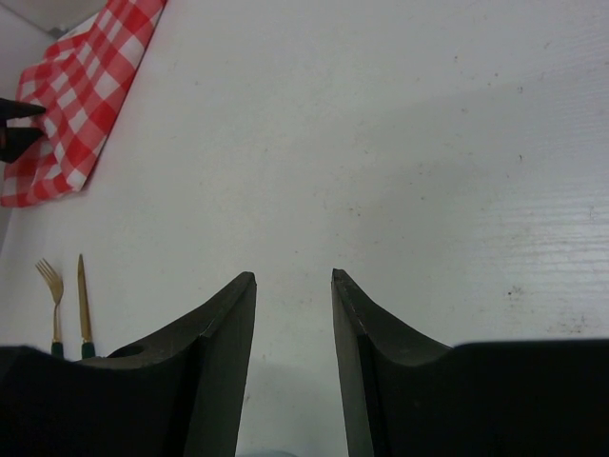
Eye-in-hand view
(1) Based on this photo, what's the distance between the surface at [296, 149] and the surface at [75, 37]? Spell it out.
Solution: fifty-two centimetres
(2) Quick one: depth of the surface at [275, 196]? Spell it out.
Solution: thirty-one centimetres
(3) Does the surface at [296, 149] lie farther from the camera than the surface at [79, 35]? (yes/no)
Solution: no
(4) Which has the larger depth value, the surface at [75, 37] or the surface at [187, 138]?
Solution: the surface at [75, 37]
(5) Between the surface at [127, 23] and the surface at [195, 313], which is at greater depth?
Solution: the surface at [127, 23]
